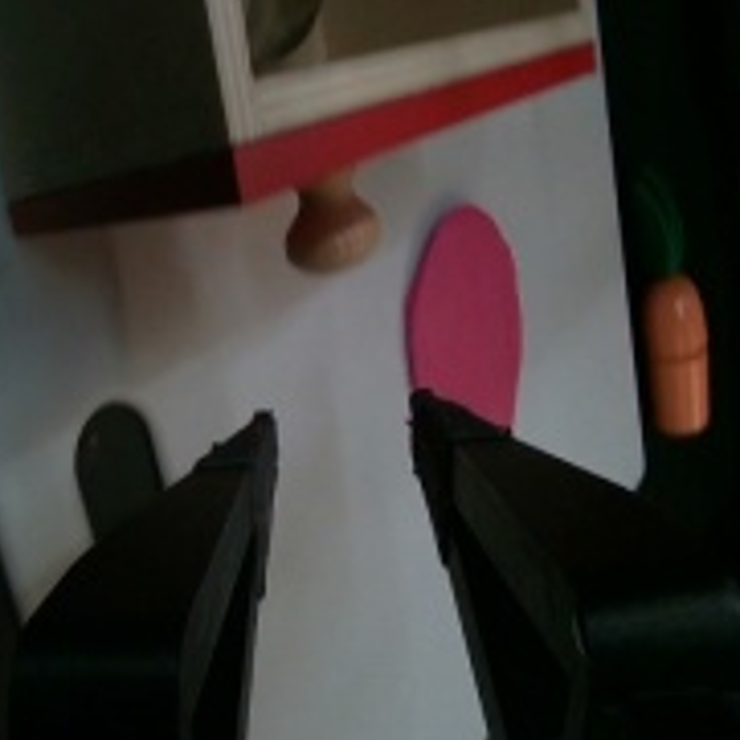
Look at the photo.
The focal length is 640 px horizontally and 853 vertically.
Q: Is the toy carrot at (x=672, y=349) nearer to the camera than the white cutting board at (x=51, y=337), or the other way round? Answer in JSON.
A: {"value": "white cutting board"}
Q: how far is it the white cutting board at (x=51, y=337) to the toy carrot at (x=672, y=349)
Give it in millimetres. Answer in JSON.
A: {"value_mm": 275}
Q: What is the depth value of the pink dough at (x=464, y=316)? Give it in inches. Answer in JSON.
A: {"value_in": 9.0}
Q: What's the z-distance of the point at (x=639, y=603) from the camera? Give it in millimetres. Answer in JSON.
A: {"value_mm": 75}
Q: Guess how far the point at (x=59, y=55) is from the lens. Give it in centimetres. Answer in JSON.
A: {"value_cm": 10.5}
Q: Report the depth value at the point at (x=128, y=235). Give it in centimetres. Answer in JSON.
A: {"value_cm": 15.1}
